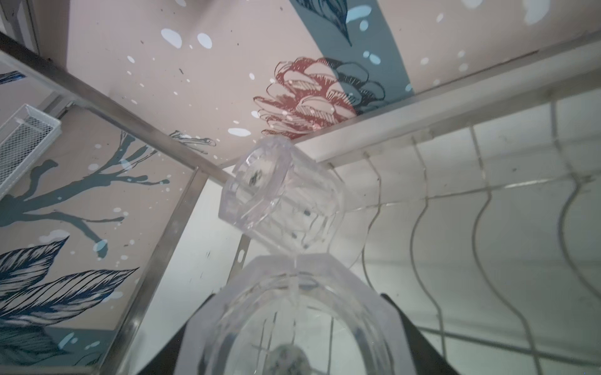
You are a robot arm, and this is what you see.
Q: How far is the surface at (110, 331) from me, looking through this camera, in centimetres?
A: 52.6
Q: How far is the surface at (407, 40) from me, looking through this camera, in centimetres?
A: 24.8
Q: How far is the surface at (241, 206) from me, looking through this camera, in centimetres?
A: 13.7
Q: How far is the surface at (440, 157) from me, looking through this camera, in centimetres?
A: 20.9
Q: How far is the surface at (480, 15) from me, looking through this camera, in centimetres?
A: 21.0
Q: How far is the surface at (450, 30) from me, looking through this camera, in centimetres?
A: 22.7
